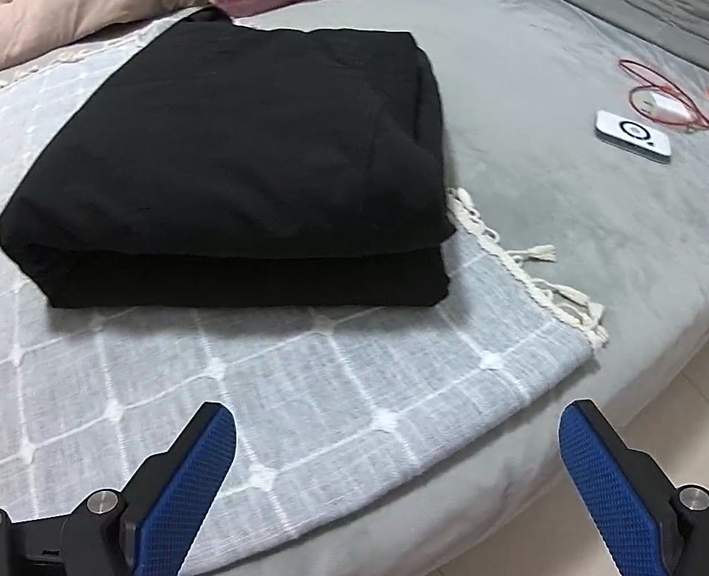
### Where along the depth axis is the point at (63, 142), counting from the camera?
24.7 centimeters

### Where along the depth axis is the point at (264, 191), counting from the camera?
22.3 centimeters

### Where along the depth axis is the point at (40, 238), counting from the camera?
23.2 centimeters

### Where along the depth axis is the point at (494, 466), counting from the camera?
22.2 centimeters

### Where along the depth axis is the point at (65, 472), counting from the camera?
19.7 centimeters

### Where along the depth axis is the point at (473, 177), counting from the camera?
36.6 centimeters

